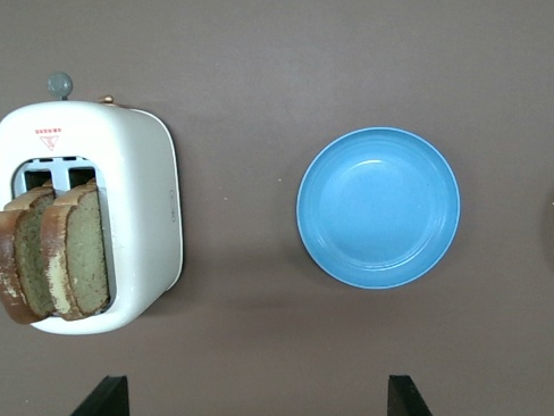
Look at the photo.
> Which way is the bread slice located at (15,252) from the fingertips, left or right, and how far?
Probably 203 millimetres to the left.
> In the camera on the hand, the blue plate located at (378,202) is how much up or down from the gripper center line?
47 millimetres up in the tool frame.
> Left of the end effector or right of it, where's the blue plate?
Looks like right.
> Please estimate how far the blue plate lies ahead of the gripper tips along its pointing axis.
That'd be 393 millimetres.
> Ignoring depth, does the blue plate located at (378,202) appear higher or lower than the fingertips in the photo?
The blue plate located at (378,202) is higher in the photo.
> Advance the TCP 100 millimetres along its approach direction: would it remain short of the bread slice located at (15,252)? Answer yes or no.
Yes.
